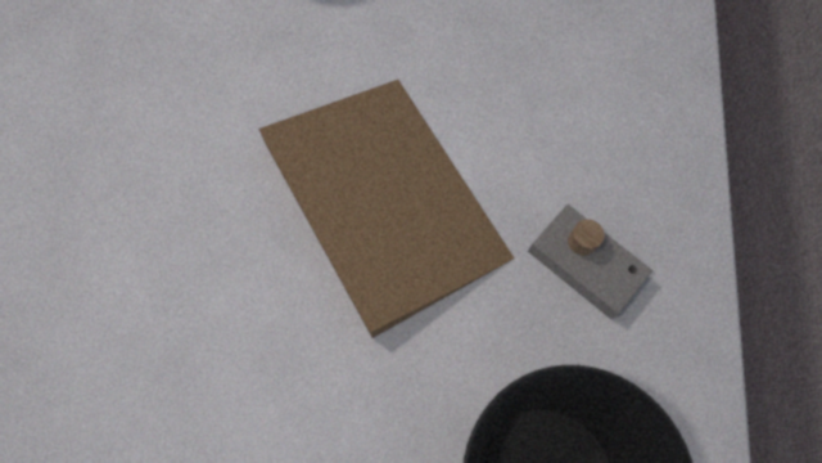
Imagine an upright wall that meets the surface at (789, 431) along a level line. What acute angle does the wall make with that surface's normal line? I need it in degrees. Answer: 90°
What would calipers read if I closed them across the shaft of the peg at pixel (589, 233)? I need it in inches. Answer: 0.7 inches
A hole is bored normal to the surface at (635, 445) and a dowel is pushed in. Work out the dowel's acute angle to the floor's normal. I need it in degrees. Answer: 78°
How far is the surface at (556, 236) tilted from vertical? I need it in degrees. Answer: 90°
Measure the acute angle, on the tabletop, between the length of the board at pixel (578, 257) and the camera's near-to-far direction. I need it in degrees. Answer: 49°
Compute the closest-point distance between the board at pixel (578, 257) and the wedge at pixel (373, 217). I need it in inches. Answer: 0.4 inches
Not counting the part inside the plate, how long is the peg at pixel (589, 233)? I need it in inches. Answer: 0.6 inches
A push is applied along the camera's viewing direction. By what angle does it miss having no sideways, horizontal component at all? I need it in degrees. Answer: 20°
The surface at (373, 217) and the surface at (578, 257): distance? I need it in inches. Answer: 5.0 inches
